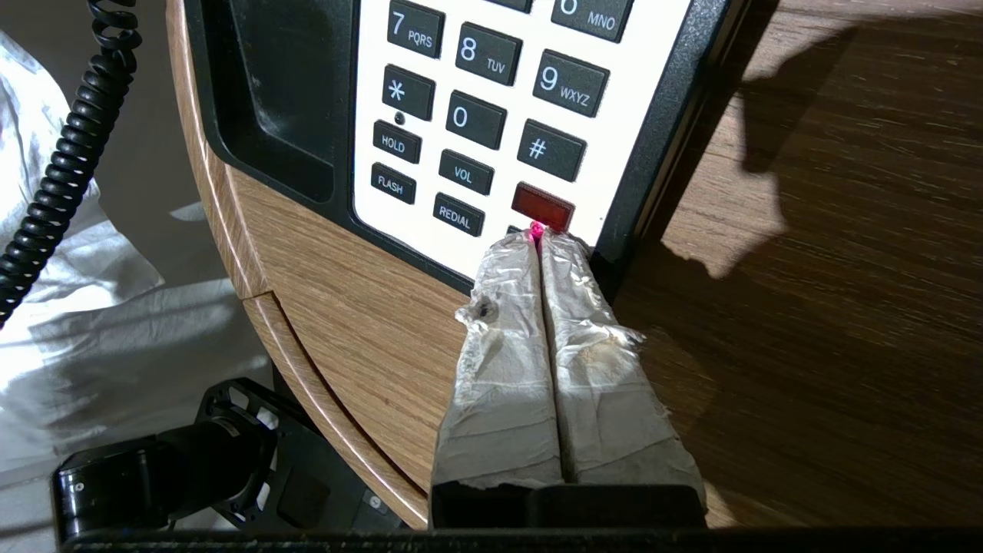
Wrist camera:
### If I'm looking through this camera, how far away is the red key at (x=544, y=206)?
11.3 cm.

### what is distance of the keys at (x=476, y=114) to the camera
11.0 cm.

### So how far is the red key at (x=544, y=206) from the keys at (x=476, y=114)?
2.6 cm.

